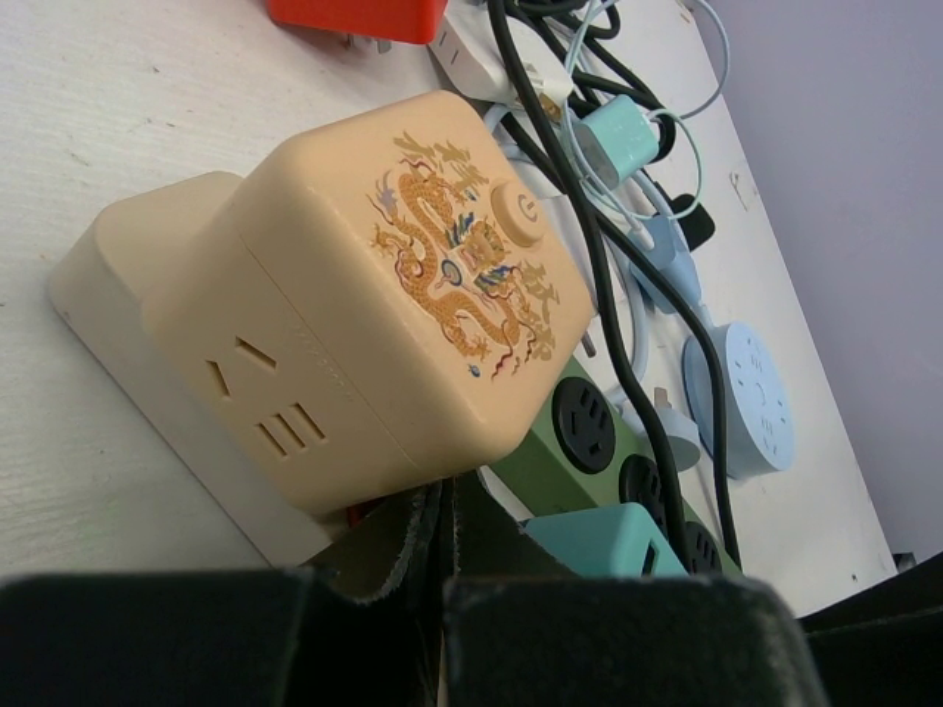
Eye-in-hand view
Does the beige cube adapter near (345, 324) fall short of being as close to the camera as the green power strip near (541, 475)? Answer: no
Moving straight from the camera at a steady speed, which of the green power strip near (541, 475) or the beige cube adapter near (345, 324) would be reached sooner? Answer: the beige cube adapter
To crop this photo so the green power strip near (541, 475) stays in but the beige cube adapter near (345, 324) is cut off, which side should I trim from, left or right? Answer: left
